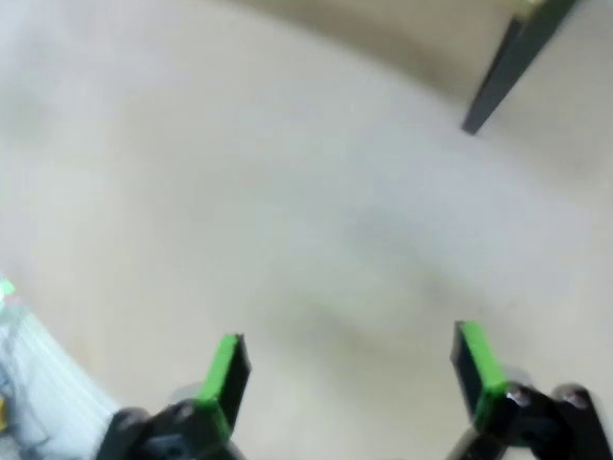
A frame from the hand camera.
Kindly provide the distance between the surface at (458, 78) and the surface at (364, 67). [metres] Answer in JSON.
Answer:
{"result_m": 0.069}
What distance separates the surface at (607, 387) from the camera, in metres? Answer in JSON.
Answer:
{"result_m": 0.218}
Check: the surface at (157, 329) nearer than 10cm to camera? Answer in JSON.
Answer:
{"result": false}
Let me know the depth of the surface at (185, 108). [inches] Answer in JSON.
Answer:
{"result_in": 11.4}
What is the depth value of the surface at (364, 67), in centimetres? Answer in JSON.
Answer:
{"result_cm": 26.0}
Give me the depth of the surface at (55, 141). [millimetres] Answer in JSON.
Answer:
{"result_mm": 324}
